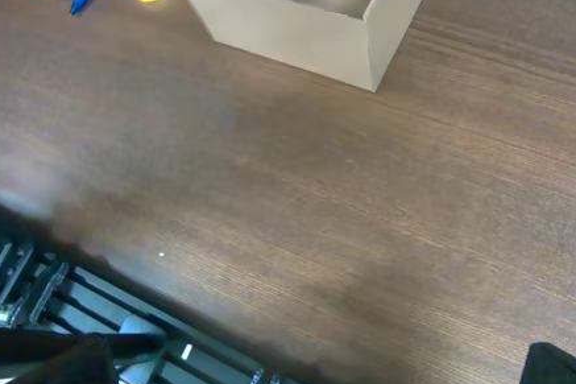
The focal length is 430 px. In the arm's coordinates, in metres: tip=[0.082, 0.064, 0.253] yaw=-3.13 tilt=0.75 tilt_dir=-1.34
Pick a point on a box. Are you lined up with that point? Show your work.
Box: at (311, 27)
Going straight down, the gripper lands at: (385, 341)
Offset right in the picture ~ -0.047 m
Offset up in the picture ~ 0.248 m
Picture right, in the arm's axes = (cos(yaw), sin(yaw)) = (cos(-3.13), sin(-3.13)) = (-1.000, -0.012)
Picture up, in the arm's axes = (-sin(yaw), cos(yaw)) = (0.012, -1.000)
Move = offset right * picture right + offset up * picture up = -0.047 * (-1.000, -0.012) + 0.248 * (0.012, -1.000) = (0.050, -0.247) m
Goal = tip + move = (0.082, 0.064) + (0.050, -0.247) = (0.132, -0.183) m
Distance to move = sqrt(0.050**2 + (-0.247)**2) = 0.252 m
Lined up (within 0.02 m)? 0.252 >= 0.02, so no
